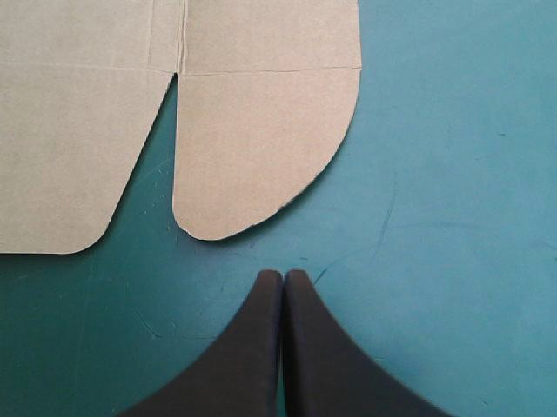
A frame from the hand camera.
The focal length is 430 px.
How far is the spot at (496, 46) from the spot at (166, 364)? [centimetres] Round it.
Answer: Best guess: 23 centimetres.
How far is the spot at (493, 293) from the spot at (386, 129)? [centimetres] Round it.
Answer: Best guess: 9 centimetres.
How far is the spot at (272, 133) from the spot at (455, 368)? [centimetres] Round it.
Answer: Best guess: 13 centimetres.
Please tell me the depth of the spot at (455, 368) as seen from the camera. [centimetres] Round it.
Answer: Somewhere near 18 centimetres.
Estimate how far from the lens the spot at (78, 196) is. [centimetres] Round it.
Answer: The spot at (78, 196) sits about 21 centimetres away.
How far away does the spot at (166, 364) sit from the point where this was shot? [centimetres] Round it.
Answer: 19 centimetres from the camera.
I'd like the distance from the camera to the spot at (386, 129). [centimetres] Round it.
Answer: About 22 centimetres from the camera.
